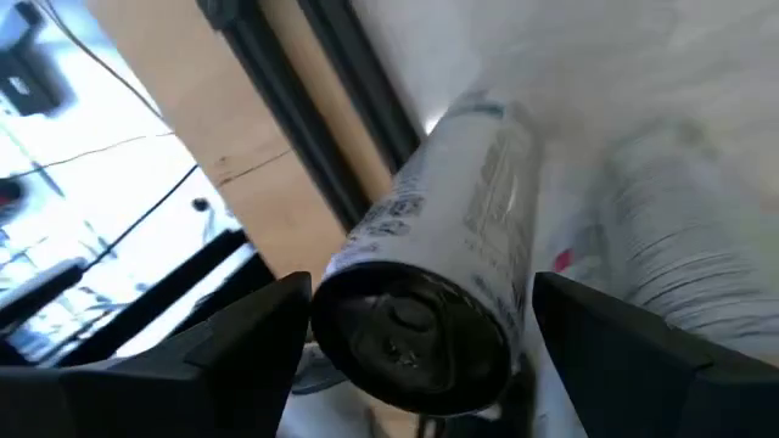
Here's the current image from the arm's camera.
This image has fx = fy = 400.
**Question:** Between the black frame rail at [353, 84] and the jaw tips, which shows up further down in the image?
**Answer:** the jaw tips

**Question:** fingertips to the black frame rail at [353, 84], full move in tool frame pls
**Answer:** 1.3 in left; 2.1 in up; 6.0 in forward

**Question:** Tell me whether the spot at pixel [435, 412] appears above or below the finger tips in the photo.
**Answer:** below

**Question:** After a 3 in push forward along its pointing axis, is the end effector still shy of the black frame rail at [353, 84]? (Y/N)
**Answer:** Y

